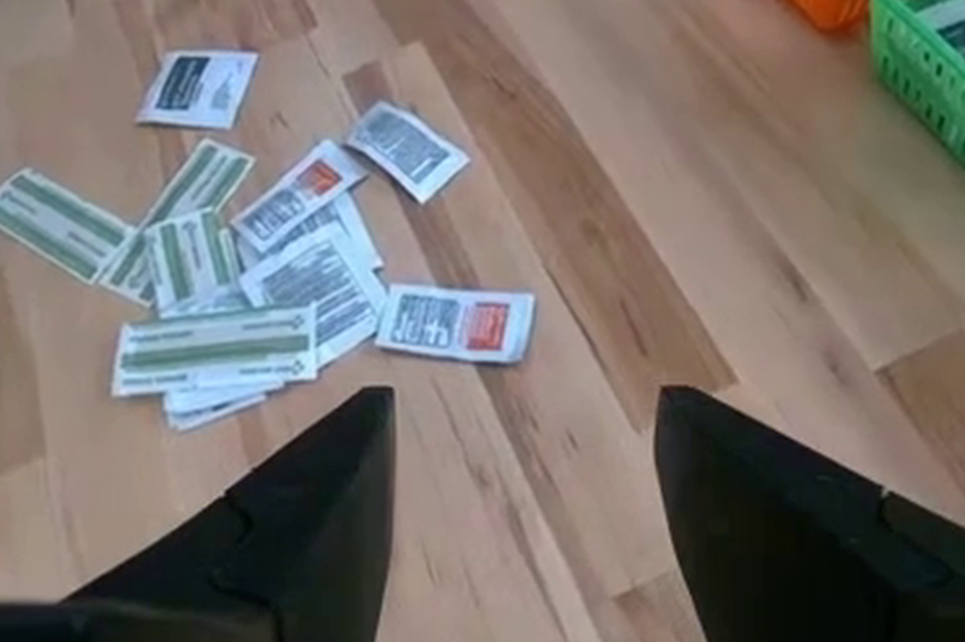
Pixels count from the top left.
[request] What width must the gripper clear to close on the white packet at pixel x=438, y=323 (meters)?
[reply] ~0.028 m
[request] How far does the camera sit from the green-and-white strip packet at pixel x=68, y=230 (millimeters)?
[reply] ~415 mm
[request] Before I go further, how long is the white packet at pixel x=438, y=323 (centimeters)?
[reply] ~6.2 cm
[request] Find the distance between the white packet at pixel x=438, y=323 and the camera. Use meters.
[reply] ~0.350 m
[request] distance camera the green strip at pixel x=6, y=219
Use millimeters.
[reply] ~426 mm
